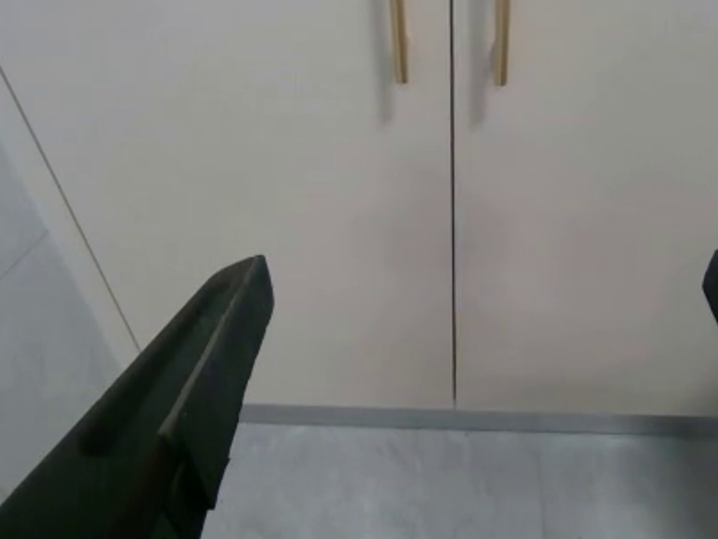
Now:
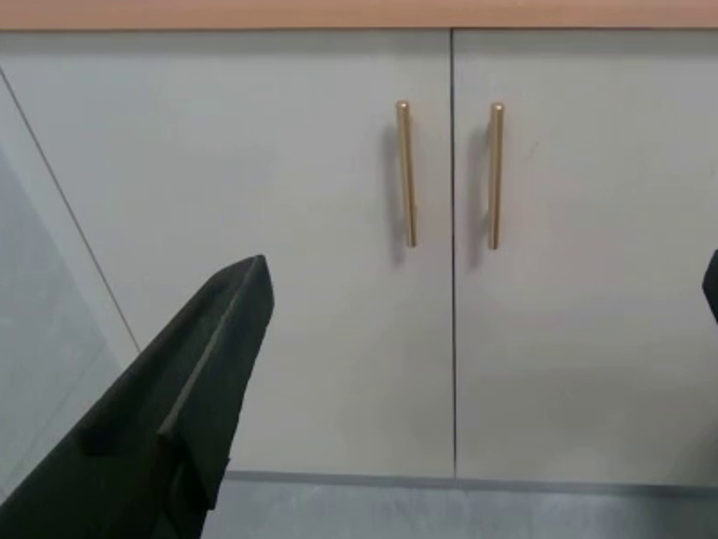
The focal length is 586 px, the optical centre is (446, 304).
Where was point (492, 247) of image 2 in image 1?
[499, 84]
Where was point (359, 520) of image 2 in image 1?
[347, 461]
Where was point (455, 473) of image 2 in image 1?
[454, 404]
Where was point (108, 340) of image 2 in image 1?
[52, 227]
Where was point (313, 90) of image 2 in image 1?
out of view
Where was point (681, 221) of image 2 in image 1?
out of view
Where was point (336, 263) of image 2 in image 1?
[314, 117]
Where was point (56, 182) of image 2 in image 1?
out of view
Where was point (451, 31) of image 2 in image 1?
out of view
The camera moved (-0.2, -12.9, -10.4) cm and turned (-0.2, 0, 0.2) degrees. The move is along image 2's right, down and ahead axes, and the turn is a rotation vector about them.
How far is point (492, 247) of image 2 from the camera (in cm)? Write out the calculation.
Match in image 1: (499, 84)
Lens distortion: small
Corrected for the turn = (499, 84) rotated by (0.2, 0, -0.2) degrees = (498, 81)
Parallax in y = 81 − 247 = -166 px
Pixels from centre = 81 − 304 = -223 px
Depth = (focal length × move down − pixels from centre × move ahead) / parallax = (586 × (-12.9) − (-223) × (-10.4)) / (-166) = (-7559.4 − 2319.2) / (-166) = -9878.6 / (-166) = 59.5 cm
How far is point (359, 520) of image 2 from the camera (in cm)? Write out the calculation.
Match in image 1: (347, 461)
Lens distortion: small
Corrected for the turn = (347, 461) rotated by (0.2, 0, -0.2) degrees = (348, 459)
Parallax in y = 459 − 520 = -61 px
Pixels from centre = 459 − 304 = 155 px
Depth = (focal length × move down − pixels from centre × move ahead) / parallax = (586 × (-12.9) − 155 × (-10.4)) / (-61) = (-7559.4 − (-1612)) / (-61) = -5947.4 / (-61) = 97.5 cm
